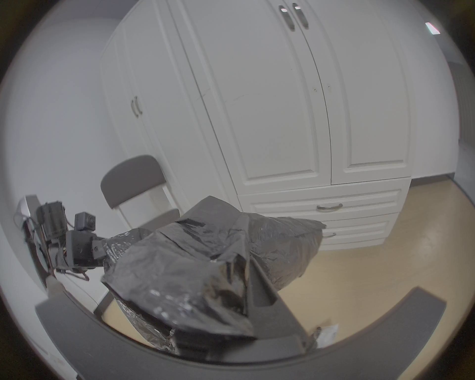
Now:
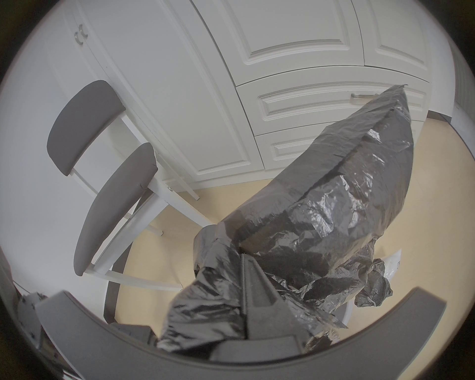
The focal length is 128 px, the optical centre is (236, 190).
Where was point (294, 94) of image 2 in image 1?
[274, 205]
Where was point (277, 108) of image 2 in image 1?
[263, 211]
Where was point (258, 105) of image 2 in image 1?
[250, 208]
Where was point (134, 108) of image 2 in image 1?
[172, 183]
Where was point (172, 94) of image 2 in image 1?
[198, 187]
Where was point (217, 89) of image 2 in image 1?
[226, 193]
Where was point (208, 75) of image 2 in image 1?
[222, 185]
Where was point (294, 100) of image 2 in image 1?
[274, 208]
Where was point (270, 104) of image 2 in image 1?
[258, 208]
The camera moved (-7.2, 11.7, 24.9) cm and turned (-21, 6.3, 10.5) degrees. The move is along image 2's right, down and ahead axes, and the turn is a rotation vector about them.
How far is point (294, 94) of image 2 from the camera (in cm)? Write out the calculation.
Same point in image 1: (274, 205)
Lens distortion: too large to triangulate
Estimated depth ~ 30.4 cm
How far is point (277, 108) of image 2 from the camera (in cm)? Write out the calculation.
Same point in image 1: (263, 211)
Lens distortion: too large to triangulate
Estimated depth ~ 34.9 cm
